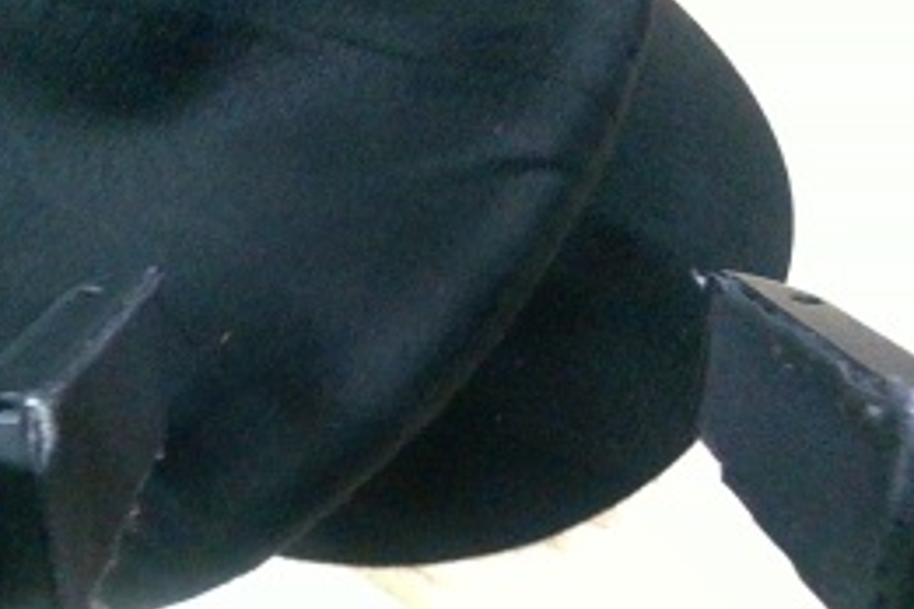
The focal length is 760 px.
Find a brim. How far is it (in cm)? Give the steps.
Location: (562, 432)
Opposite edges: (449, 558), (754, 101)
Size in the image = sqrt((754 - 449)^2 + (558 - 101)^2) = 549 px
Actual size: about 12.6 cm
Distance = focal length * actual size / size in the image = 760 * 12.6 / 549 = 17.4 cm
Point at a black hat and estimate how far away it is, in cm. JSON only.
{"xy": [337, 89], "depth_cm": 14.0}
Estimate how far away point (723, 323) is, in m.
0.095
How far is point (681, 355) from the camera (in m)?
0.165
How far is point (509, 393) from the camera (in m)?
0.165
